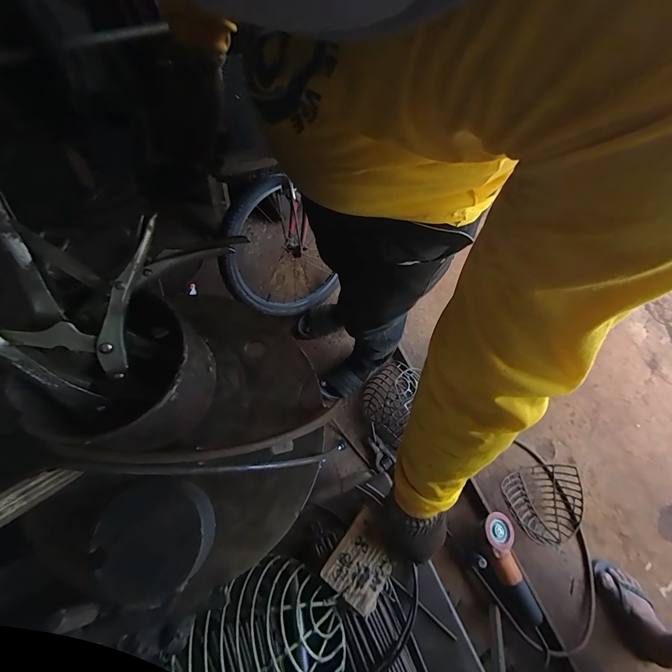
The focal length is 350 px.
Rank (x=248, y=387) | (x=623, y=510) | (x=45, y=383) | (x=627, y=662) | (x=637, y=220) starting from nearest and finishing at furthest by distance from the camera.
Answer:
(x=637, y=220), (x=45, y=383), (x=248, y=387), (x=627, y=662), (x=623, y=510)

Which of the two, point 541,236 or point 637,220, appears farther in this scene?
point 541,236

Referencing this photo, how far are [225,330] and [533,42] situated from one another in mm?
284

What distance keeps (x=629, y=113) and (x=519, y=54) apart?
0.045 meters

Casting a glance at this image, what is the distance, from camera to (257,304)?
3.662 ft

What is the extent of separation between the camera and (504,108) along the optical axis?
5.70 inches

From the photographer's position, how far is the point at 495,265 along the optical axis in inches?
7.66

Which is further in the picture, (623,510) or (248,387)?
(623,510)

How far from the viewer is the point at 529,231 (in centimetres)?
16.2

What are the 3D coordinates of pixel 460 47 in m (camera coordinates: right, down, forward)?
(0.052, -0.121, 0.145)

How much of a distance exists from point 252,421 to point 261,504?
0.064 metres

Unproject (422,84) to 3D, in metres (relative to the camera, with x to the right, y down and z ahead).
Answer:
(0.043, -0.125, 0.173)

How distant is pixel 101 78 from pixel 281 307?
75.9 centimetres

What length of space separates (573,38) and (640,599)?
4.444ft

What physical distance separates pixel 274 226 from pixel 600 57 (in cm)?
137.9

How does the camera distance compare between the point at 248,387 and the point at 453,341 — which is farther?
the point at 248,387

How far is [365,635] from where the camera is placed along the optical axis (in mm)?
492

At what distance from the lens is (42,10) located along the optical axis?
765 millimetres

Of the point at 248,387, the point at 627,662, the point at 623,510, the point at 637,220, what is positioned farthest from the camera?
the point at 623,510

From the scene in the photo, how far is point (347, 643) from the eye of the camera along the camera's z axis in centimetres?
48.5

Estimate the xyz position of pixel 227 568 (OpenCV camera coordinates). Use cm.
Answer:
(-7.9, 16.8, 25.1)

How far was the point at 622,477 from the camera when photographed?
113.5 centimetres

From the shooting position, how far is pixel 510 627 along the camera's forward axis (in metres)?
0.900
